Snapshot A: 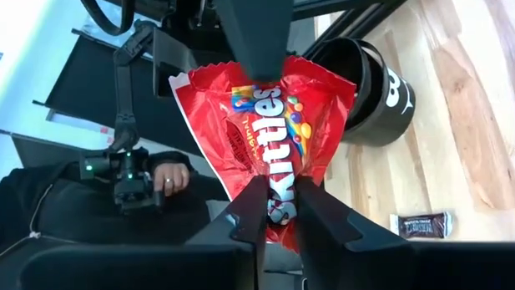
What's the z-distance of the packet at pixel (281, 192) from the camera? 92 mm.
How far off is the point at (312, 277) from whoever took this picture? 80 mm.
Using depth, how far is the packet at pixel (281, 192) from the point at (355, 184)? 376 mm.
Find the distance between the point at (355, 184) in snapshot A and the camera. 434 mm.
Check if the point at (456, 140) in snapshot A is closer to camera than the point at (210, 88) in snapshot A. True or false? False.
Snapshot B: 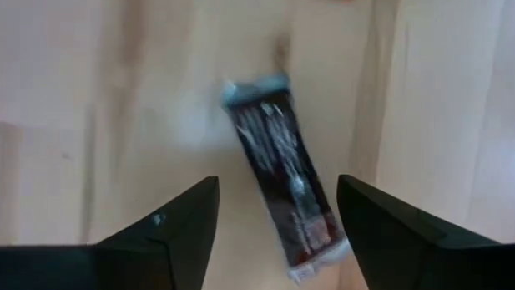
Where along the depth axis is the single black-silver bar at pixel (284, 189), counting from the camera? 114 mm.
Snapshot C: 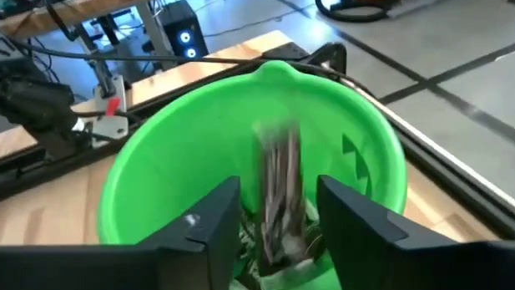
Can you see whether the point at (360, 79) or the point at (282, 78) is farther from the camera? The point at (360, 79).
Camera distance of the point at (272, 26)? 2630 mm.
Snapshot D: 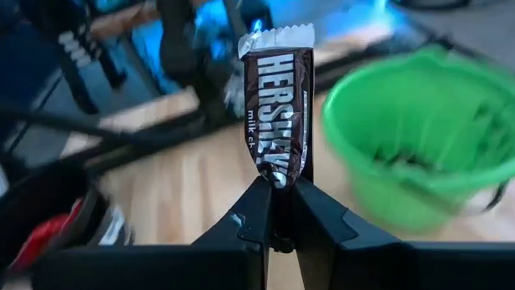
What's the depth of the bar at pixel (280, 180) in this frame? 96 mm.
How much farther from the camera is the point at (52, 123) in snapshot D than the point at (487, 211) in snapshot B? 296 mm.
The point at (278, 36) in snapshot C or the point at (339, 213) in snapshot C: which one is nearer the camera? The point at (339, 213) in snapshot C.
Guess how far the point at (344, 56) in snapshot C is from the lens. 430 mm.
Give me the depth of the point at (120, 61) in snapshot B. 125 mm.
